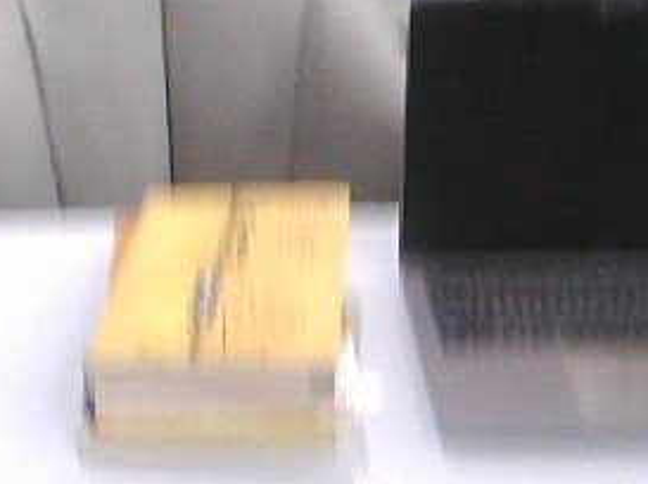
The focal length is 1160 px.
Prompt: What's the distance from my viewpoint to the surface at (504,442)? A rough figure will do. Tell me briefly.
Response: I'd estimate 693 millimeters.

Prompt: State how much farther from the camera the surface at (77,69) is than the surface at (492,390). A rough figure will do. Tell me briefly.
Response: The surface at (77,69) is farther by 417 millimeters.

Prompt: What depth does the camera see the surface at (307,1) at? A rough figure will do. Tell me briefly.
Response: 1155 millimeters or so.

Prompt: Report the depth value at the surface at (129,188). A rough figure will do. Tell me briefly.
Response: Close to 1197 millimeters.

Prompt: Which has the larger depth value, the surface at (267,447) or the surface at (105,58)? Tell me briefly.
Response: The surface at (105,58) is the more distant one.

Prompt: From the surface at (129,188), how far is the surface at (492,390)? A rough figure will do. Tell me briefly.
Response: approx 580 millimeters

